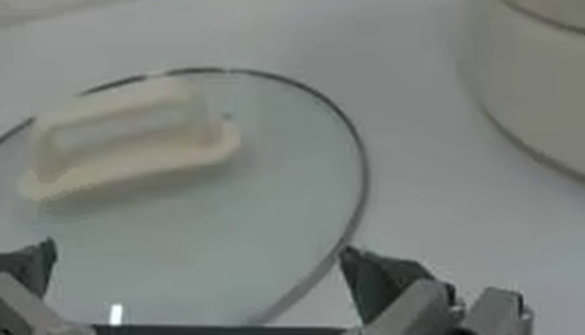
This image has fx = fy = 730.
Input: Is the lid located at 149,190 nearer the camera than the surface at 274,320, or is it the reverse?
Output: surface at 274,320
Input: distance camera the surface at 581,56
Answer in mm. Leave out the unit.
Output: 355
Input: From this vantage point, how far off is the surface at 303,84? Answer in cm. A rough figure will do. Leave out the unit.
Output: 52
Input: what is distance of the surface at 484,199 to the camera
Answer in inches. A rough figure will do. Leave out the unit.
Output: 16
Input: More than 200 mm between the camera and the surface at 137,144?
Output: yep
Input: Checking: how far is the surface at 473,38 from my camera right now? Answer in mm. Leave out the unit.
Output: 435
